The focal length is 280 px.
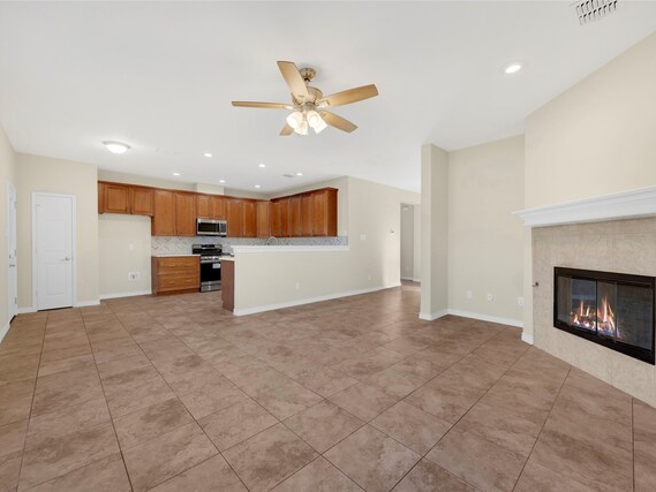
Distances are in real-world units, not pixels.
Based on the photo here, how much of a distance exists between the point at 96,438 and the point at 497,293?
185 inches

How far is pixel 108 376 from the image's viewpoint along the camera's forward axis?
255cm

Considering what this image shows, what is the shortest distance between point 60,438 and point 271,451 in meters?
1.33

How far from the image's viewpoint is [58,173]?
201 inches

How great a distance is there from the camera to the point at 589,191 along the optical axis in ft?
8.44

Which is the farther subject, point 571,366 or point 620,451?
point 571,366

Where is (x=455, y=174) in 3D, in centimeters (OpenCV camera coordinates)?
(212, -118, 457)

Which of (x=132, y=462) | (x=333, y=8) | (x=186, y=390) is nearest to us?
(x=132, y=462)

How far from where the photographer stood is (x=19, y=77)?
2643 millimetres

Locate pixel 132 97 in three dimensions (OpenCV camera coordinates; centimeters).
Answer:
(-208, -158, 297)

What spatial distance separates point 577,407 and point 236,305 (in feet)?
14.0

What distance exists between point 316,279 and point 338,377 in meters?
3.35

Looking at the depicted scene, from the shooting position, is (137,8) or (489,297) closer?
(137,8)

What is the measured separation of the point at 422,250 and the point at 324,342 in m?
2.18

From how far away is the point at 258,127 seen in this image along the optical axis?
373cm

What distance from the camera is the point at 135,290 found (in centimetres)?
646

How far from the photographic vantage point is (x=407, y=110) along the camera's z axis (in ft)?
10.5

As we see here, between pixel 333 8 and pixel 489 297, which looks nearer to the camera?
pixel 333 8

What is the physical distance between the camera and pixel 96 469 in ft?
4.92

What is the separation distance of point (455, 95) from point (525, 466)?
10.1 feet

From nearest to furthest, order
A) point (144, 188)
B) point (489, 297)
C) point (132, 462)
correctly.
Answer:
1. point (132, 462)
2. point (489, 297)
3. point (144, 188)

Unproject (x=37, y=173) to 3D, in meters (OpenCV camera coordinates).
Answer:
(-5.09, -1.27, 4.92)

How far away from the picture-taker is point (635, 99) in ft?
7.16
